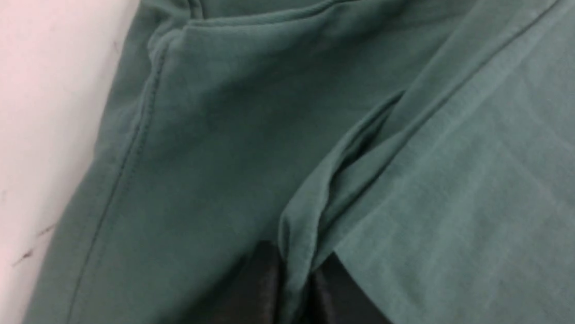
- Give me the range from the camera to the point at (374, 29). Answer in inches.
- around 6.0 in
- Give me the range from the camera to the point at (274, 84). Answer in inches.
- around 5.9 in
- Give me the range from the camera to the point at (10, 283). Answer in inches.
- around 6.0 in
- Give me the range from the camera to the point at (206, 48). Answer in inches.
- around 5.7 in
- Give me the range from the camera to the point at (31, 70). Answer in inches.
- around 5.9 in
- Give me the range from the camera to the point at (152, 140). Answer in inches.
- around 5.8 in
